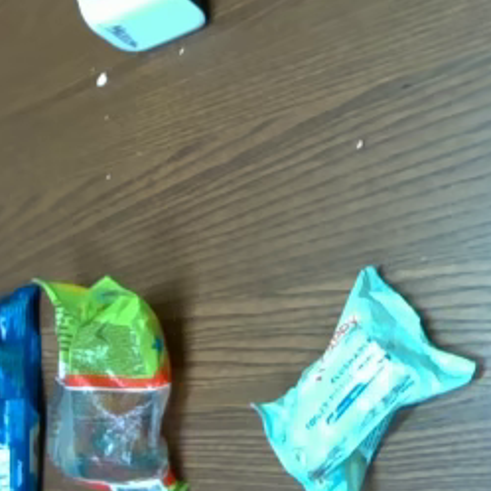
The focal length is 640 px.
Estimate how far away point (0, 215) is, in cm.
60.7
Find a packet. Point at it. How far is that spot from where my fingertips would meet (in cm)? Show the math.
Where the fingertips would meet: pixel (254, 385), depth ≈ 9.5 cm
Packet: pixel (377, 371), depth ≈ 34.0 cm
Ahead = object depth - fingertip depth = 34.0 - 9.5 = 24.5 cm
Right of the fingertips ≈ 6.5 cm
Down from the fingertips ≈ 8.3 cm
Distance = sqrt(ahead^2 + right^2 + down^2) = sqrt(24.5^2 + 6.5^2 + 8.3^2) = 26.7 cm
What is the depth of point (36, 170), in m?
0.59
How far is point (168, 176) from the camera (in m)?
0.50
